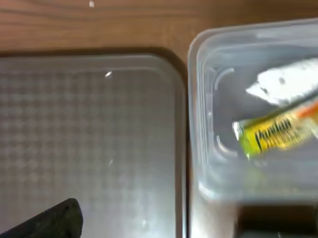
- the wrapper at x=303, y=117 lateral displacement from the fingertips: right 11 cm
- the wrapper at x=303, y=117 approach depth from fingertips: 16 cm
